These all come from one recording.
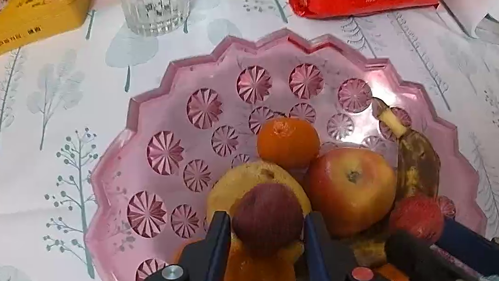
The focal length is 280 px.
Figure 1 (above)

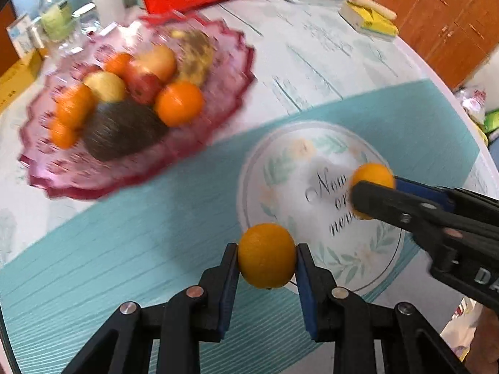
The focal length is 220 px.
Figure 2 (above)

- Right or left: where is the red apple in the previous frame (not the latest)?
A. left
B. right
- B.
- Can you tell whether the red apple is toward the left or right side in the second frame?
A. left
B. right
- A.
